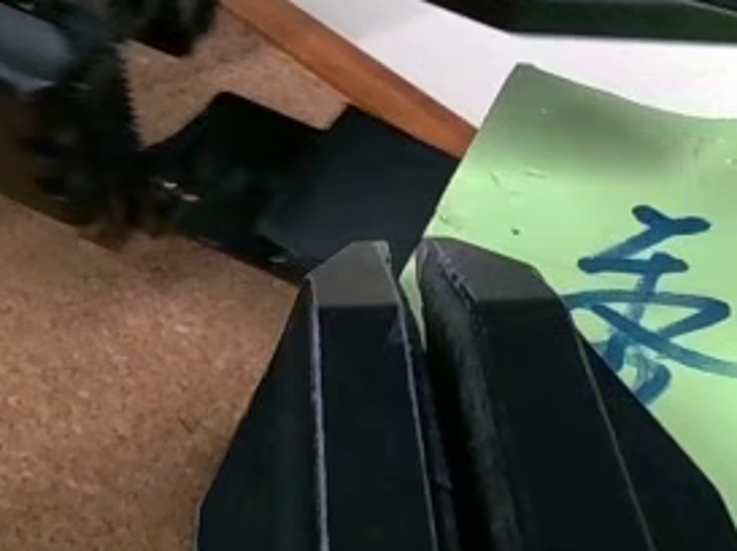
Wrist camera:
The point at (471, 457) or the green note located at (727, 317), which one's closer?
the point at (471, 457)
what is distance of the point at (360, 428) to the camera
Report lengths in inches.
3 inches
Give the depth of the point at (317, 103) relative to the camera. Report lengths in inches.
11 inches
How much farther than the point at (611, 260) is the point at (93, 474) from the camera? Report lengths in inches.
2 inches
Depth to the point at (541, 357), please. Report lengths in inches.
3 inches
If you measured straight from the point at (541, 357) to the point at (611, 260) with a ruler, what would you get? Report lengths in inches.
2 inches
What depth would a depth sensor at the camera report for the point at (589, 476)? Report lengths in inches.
3 inches
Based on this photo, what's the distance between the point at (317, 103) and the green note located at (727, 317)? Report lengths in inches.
7 inches
